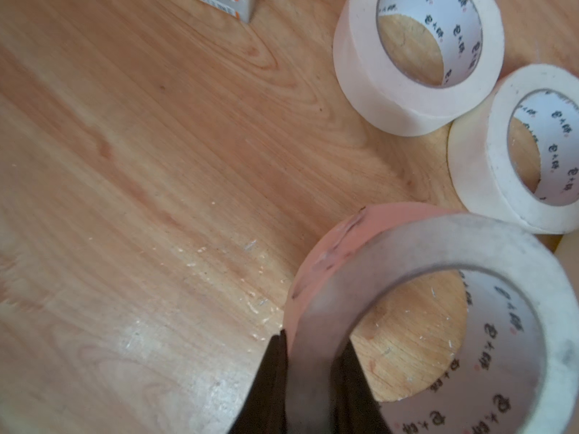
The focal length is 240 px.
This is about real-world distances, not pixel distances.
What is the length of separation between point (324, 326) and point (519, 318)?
0.07 metres

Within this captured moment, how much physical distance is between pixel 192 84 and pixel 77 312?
14.9 cm

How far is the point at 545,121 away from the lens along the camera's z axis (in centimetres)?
18.4

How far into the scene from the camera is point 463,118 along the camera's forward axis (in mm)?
175

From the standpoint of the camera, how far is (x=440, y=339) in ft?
0.59

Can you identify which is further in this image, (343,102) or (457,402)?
(343,102)

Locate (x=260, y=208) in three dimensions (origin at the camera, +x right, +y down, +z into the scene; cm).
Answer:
(-1.9, -0.6, 16.8)

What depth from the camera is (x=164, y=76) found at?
16.5cm

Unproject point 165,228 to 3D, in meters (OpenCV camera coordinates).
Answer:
(-0.078, 0.006, 0.161)

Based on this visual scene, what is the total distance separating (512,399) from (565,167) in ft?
0.65

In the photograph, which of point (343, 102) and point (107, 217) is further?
point (343, 102)

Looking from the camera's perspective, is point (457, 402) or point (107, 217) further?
point (107, 217)

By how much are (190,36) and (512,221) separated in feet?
0.83

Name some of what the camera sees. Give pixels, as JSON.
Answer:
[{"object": "held roll", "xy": [446, 239]}]

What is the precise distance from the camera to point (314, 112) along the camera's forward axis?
6.93 inches

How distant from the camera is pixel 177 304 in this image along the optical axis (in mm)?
160

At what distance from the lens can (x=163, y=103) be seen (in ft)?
0.54

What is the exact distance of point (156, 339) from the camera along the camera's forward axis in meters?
0.16
